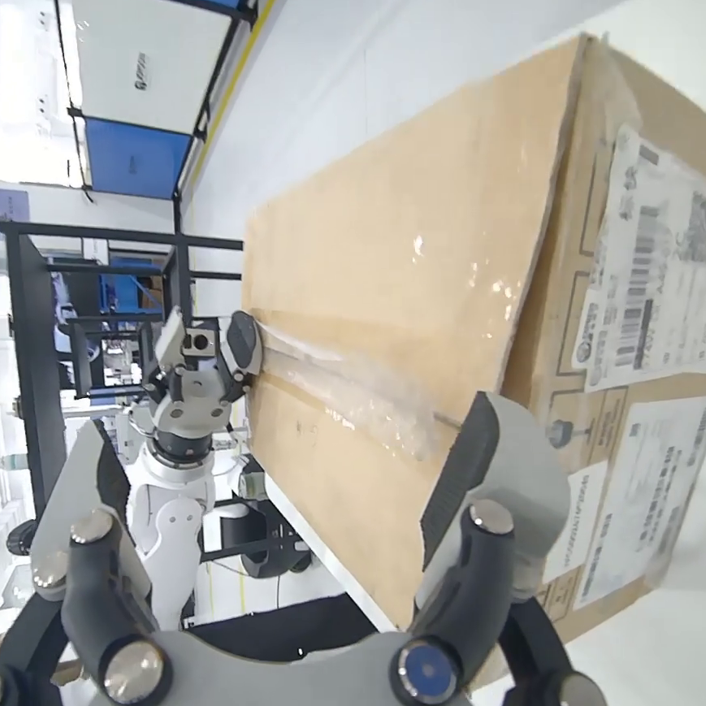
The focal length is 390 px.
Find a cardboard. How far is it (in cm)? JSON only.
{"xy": [439, 254], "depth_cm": 16.2}
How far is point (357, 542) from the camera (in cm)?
23.6
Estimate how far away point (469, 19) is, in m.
0.88
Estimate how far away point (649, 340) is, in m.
0.14
